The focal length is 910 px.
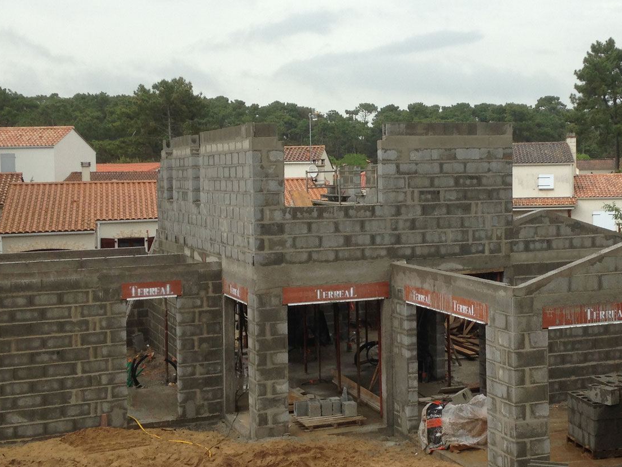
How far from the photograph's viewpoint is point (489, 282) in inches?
507

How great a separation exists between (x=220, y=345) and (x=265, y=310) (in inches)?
86.8

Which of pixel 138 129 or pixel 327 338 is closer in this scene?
pixel 327 338

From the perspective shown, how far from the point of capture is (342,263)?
16.4 meters

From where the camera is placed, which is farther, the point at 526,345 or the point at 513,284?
the point at 513,284

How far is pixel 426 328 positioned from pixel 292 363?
4561mm

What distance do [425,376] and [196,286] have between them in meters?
5.68

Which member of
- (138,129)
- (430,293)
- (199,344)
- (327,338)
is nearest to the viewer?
(430,293)

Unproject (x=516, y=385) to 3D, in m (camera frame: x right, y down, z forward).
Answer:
(2.84, 2.10, 12.40)

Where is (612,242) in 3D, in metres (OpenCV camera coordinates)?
(6.25, 0.19, 18.41)

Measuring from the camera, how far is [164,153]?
23.7 meters

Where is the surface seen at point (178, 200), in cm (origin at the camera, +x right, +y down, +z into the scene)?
(-311, -78, 2209)

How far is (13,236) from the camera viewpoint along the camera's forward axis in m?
35.5

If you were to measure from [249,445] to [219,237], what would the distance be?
430cm

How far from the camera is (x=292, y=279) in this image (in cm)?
1628

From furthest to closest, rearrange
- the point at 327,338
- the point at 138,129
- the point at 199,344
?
the point at 138,129, the point at 327,338, the point at 199,344

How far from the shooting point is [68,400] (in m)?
16.8

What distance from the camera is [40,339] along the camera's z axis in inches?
651

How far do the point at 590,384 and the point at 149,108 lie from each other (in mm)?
57466

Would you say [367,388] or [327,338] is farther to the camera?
[327,338]

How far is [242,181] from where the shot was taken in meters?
16.7

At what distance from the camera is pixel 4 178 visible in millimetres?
39161

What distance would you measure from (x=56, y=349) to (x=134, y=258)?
9.78ft
